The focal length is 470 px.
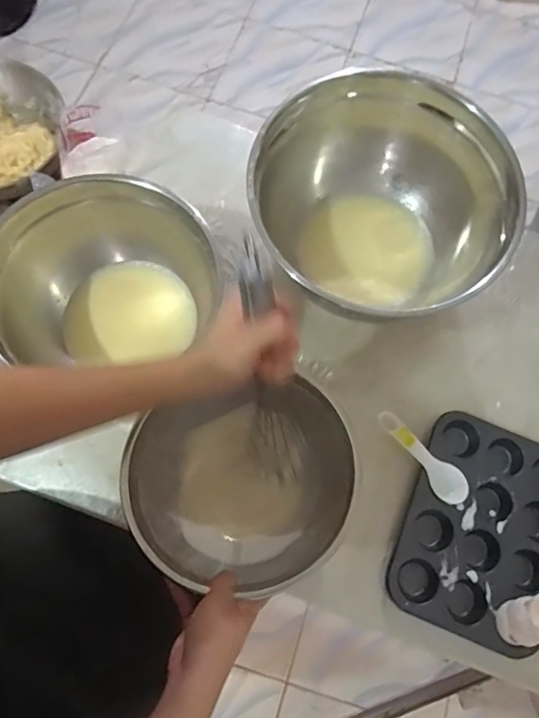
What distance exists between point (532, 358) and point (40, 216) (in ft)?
2.132

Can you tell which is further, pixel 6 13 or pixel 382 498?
pixel 6 13

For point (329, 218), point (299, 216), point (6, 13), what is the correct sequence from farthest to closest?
point (6, 13) → point (329, 218) → point (299, 216)

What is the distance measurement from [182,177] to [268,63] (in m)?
1.231

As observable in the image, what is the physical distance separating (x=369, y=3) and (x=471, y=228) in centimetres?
167.8

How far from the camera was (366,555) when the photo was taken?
56.3 centimetres

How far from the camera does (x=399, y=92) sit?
1.835 feet

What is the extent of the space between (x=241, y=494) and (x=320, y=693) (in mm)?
882

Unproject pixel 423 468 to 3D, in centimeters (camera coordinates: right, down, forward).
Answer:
(19.2, 13.6, 56.9)

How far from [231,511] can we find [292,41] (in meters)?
1.709

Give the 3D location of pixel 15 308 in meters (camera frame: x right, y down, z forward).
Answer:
(-0.277, -0.054, 0.539)

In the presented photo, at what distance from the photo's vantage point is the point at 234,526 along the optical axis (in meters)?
0.555

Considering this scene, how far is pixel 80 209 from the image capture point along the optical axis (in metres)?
0.563

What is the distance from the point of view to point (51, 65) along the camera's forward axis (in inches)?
65.33

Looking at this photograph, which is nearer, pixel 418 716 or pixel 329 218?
pixel 329 218

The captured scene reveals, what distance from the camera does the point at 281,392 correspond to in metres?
0.581

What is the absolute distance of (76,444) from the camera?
1.945 feet

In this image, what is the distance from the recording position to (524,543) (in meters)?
0.549

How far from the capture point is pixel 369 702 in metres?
1.113

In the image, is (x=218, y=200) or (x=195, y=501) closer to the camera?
(x=195, y=501)

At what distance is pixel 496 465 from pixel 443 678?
0.804 metres

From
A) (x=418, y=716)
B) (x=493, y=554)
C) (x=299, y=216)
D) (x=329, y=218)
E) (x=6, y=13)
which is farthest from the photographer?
(x=6, y=13)

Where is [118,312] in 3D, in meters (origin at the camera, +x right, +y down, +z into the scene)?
(-0.204, -0.062, 0.660)
